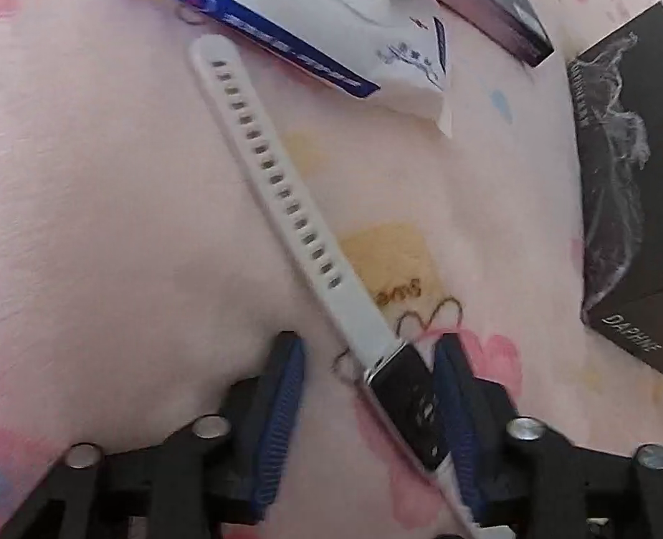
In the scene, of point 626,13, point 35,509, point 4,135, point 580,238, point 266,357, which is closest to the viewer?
point 35,509

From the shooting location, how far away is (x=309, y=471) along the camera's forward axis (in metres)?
0.103

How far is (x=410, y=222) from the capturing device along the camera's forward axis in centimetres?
14.4

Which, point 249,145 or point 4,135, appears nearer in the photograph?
point 4,135

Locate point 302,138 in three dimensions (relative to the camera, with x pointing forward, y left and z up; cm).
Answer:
(12.9, 0.9, 3.9)

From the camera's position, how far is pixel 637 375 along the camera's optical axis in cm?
24.3

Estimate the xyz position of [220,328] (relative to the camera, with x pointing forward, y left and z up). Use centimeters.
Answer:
(9.8, 2.5, -1.4)

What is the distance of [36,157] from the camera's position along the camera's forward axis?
3.04 inches

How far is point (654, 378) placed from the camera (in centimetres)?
26.3

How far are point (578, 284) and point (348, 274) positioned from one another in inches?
5.89

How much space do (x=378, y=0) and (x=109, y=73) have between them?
0.303 feet

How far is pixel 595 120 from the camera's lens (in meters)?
0.254

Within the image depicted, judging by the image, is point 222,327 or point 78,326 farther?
point 222,327

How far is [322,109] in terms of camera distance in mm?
136

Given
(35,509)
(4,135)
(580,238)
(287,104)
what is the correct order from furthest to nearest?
(580,238), (287,104), (4,135), (35,509)

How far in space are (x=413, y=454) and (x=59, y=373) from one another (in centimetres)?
9.7

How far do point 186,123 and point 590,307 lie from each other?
0.218 m

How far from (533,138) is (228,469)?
0.211m

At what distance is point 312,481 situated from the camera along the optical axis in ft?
0.336

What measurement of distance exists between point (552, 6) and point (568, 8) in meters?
0.053

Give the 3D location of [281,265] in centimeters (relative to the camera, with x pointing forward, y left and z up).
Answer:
(11.3, 1.3, 0.1)

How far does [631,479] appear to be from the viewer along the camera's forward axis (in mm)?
58

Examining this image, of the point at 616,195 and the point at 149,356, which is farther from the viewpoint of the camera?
the point at 616,195
